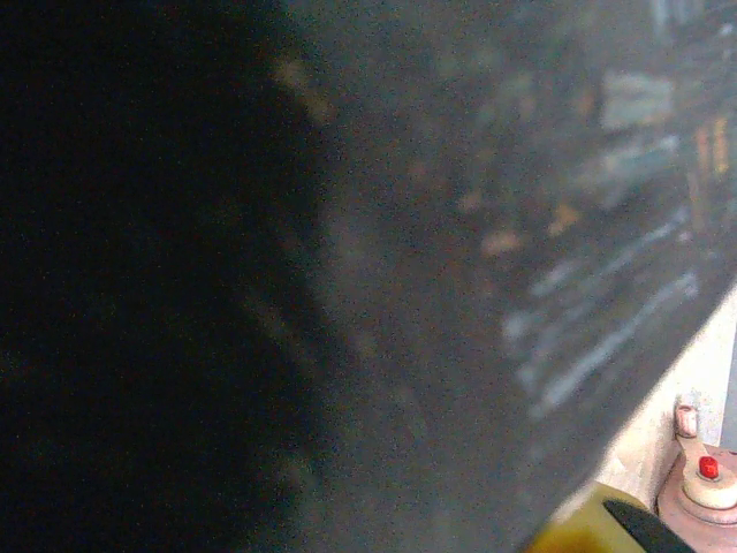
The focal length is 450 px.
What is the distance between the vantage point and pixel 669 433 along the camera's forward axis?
0.303 metres

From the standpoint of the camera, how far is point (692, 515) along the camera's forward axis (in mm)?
266

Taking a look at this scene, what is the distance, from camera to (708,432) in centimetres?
36.9

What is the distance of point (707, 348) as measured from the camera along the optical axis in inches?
13.86

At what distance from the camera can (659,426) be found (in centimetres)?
28.9

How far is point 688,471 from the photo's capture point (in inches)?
10.80

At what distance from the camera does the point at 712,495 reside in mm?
261

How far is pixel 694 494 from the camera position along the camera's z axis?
267 mm

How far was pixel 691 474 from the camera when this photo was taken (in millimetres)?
272

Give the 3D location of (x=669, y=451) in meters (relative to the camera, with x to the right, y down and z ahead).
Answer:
(0.209, 0.116, 0.303)

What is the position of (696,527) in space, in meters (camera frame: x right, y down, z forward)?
(0.196, 0.145, 0.263)

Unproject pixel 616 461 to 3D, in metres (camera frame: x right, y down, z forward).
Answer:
(0.141, 0.100, 0.246)
